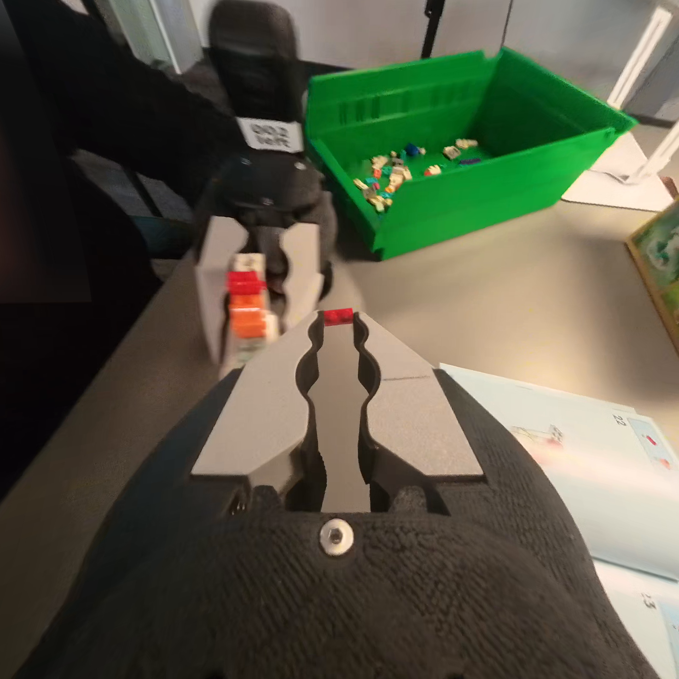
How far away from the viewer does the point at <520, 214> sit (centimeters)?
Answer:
36.3 cm, roughly.
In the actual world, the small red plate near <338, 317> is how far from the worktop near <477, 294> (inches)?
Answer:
Best guess: 8.7 in.
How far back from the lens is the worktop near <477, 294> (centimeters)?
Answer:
Approximately 31.0 cm.
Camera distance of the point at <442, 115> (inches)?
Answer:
I'd say 16.3 in.
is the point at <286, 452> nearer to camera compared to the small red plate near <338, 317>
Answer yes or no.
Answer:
yes
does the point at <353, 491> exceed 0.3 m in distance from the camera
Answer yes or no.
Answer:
no
